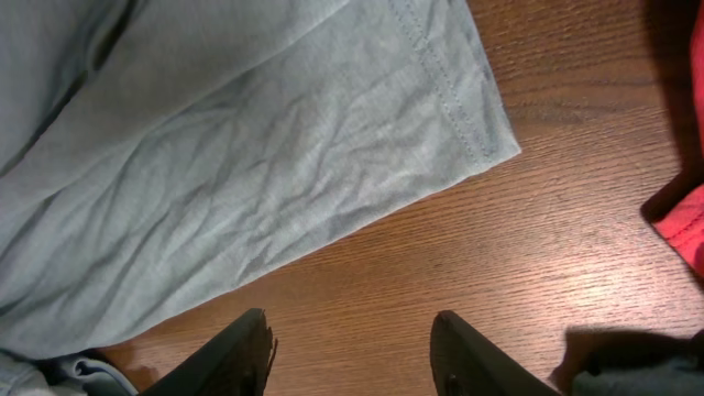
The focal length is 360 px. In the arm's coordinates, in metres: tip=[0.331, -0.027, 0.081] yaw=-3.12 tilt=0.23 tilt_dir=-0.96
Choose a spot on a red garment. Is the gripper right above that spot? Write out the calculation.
Red garment: at (680, 227)
Spot straight below the gripper: (372, 223)
Error right in the image ≈ 0.136 m
Error up in the image ≈ 0.007 m
Image right, in the arm's axes = (cos(yaw), sin(yaw)) = (cos(-3.12), sin(-3.12)) = (-1.000, -0.022)
Image up, in the arm's axes = (-sin(yaw), cos(yaw)) = (0.022, -1.000)
Move = error right × image right + error up × image up = 0.136 × (-1.000, -0.022) + 0.007 × (0.022, -1.000) = (-0.136, -0.010) m
New position = tip + move = (0.331, -0.027) + (-0.136, -0.010) = (0.195, -0.037) m
Length of the move = √((-0.136)² + (-0.010)²) = 0.136 m
Lined up (within 0.02 m)? 0.136 ≥ 0.02, so no
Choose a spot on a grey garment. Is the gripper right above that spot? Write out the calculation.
Grey garment: at (275, 117)
Spot straight below the gripper: (372, 223)
Error right in the image ≈ -0.048 m
Error up in the image ≈ 0.053 m
Image right, in the arm's axes = (cos(yaw), sin(yaw)) = (cos(-3.12), sin(-3.12)) = (-1.000, -0.022)
Image up, in the arm's axes = (-sin(yaw), cos(yaw)) = (0.022, -1.000)
Move = error right × image right + error up × image up = -0.048 × (-1.000, -0.022) + 0.053 × (0.022, -1.000) = (0.049, -0.052) m
New position = tip + move = (0.331, -0.027) + (0.049, -0.052) = (0.380, -0.079) m
Length of the move = √(0.049² + (-0.052)²) = 0.071 m
Lined up (within 0.02 m)? 0.071 ≥ 0.02, so no
